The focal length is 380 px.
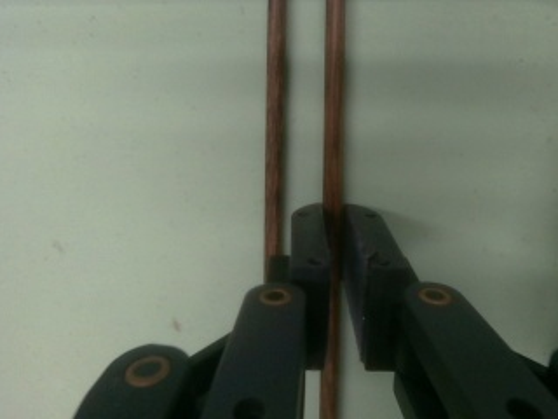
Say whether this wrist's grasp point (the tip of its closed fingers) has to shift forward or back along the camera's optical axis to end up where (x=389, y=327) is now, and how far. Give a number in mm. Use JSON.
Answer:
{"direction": "back", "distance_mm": 36}

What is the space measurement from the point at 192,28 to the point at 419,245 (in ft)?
0.319

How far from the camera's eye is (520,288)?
0.392ft

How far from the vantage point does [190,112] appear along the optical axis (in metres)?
0.122

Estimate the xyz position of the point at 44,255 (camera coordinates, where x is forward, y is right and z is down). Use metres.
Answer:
(0.156, -0.093, 0.018)

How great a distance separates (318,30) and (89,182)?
94mm

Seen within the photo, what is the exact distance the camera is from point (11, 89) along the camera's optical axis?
0.441 ft

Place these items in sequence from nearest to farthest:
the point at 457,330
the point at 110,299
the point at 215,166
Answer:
the point at 457,330 → the point at 215,166 → the point at 110,299

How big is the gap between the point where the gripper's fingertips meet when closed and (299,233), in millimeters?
25

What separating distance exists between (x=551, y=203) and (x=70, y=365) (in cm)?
20.0

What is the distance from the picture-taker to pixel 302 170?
10.5cm

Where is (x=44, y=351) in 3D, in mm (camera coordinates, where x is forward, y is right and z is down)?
(175, -105, 64)

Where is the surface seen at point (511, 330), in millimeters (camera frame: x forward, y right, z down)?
(124, 79, 41)

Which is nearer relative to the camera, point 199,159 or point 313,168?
point 313,168

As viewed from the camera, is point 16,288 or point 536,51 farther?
point 16,288

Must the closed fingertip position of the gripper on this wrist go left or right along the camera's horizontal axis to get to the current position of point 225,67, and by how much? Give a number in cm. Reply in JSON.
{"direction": "left", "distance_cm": 3.1}

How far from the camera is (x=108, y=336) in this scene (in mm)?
162

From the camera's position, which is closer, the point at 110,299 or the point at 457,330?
the point at 457,330

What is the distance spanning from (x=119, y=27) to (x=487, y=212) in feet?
0.415

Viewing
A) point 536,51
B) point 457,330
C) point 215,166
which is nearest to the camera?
point 457,330

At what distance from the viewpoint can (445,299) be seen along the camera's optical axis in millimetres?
68

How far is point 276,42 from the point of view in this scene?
108mm

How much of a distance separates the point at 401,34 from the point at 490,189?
0.175 ft

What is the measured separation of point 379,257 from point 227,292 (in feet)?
0.258

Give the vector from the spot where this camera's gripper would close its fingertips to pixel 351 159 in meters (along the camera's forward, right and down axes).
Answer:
(0.002, 0.007, -0.021)

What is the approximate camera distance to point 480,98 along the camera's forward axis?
105mm

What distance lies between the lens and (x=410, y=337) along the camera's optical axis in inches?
2.57
